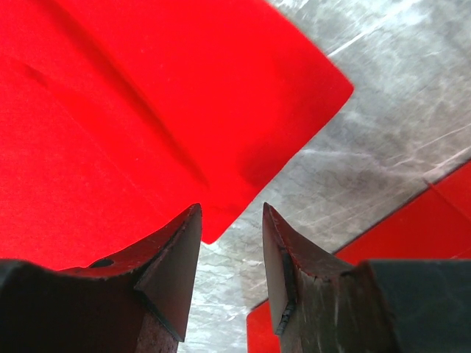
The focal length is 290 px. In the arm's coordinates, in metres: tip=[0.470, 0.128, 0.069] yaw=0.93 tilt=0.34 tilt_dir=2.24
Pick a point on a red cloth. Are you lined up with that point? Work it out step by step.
Red cloth: pixel (149, 108)
Spot straight below the gripper: (227, 163)
Offset right in the picture ≈ -0.044 m
Offset up in the picture ≈ 0.039 m
Picture right, in the arm's axes = (cos(yaw), sin(yaw)) = (cos(0.93), sin(0.93)) = (0.598, 0.802)
Picture up, in the arm's axes = (-sin(yaw), cos(yaw)) = (-0.802, 0.598)
Move = offset right * picture right + offset up * picture up = -0.044 * (0.598, 0.802) + 0.039 * (-0.802, 0.598) = (-0.058, -0.012) m
Goal = tip + move = (0.470, 0.128) + (-0.058, -0.012) = (0.412, 0.116) m
Distance to move = sqrt((-0.058)^2 + (-0.012)^2) = 0.059 m
Lined up (within 0.02 m)? 0.059 >= 0.02, so no
